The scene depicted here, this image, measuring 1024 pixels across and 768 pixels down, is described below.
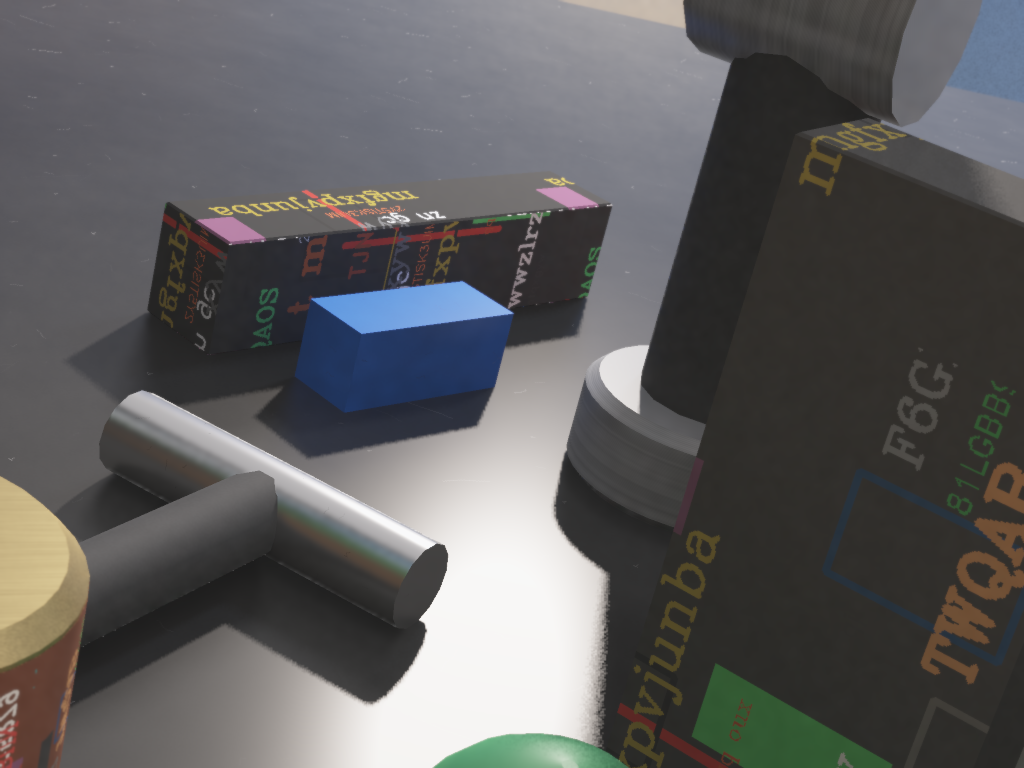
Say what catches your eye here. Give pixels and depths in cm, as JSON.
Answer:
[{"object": "block", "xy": [402, 345], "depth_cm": 66.1}]

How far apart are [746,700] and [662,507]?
17.5 centimetres

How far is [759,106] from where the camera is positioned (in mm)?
594

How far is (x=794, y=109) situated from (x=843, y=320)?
0.605ft

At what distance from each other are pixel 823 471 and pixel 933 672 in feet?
0.168

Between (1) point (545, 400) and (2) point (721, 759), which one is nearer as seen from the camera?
(2) point (721, 759)

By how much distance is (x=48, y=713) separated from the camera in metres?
0.314

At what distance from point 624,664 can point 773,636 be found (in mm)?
108

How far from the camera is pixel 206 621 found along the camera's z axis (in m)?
0.517

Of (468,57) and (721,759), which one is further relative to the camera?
(468,57)

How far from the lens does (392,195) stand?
0.741 metres

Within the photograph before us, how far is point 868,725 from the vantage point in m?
0.437

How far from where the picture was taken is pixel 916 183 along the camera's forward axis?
1.323 ft

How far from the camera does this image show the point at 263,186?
33.42 inches

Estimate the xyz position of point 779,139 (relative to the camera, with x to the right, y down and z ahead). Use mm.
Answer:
(84, -77, 594)

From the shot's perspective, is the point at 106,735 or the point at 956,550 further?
the point at 106,735

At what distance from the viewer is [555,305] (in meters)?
0.799

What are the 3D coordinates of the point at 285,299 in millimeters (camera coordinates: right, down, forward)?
(-82, -31, 687)
